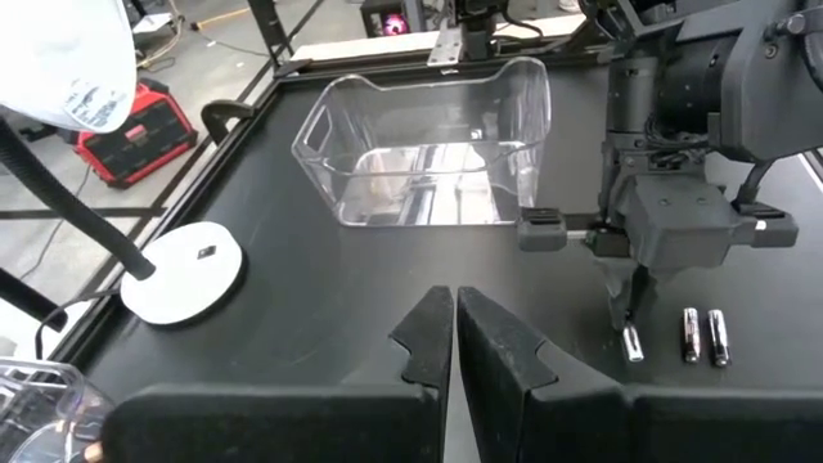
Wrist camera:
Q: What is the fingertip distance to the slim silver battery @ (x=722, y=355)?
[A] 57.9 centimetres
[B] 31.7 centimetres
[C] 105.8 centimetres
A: [B] 31.7 centimetres
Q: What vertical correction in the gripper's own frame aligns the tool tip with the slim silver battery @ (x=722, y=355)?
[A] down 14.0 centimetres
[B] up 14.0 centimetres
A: [A] down 14.0 centimetres
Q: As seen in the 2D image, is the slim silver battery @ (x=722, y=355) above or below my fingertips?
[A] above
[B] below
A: [B] below
